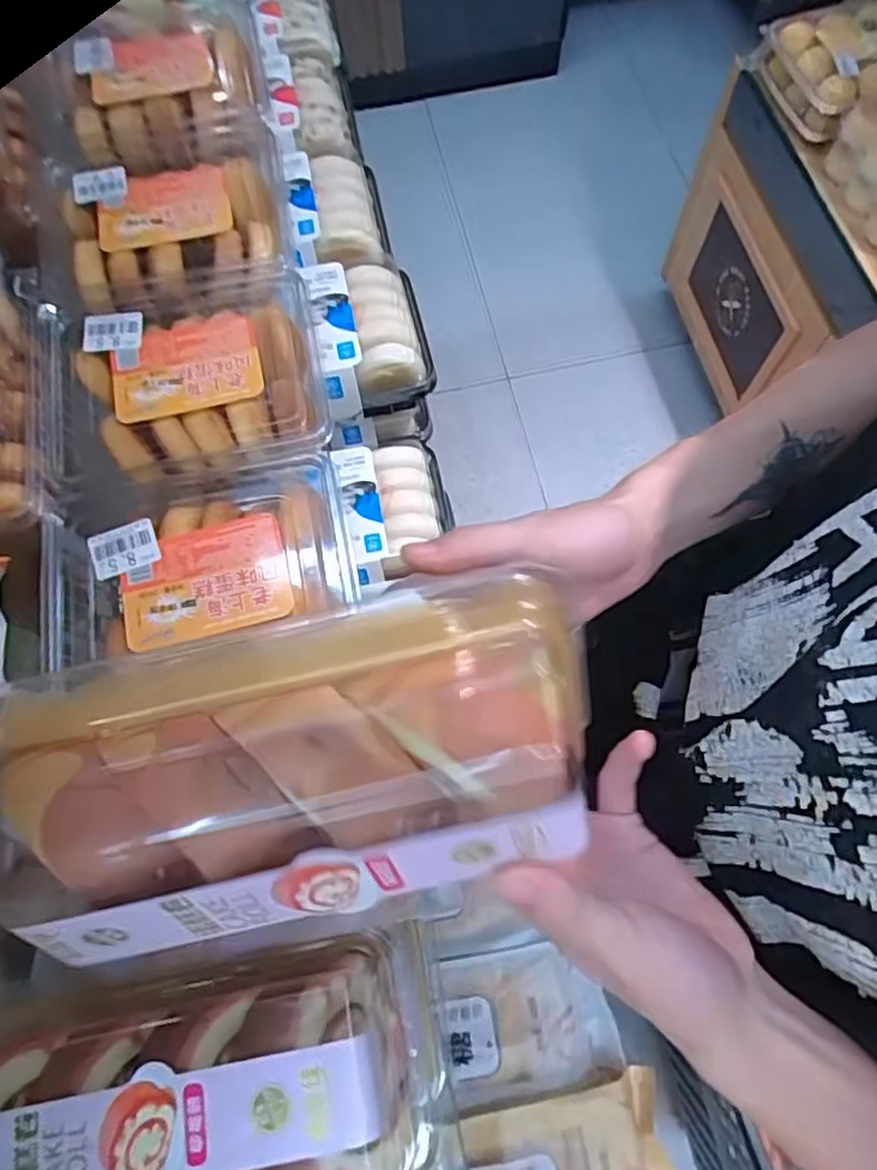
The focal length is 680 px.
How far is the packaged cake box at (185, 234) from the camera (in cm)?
52.1
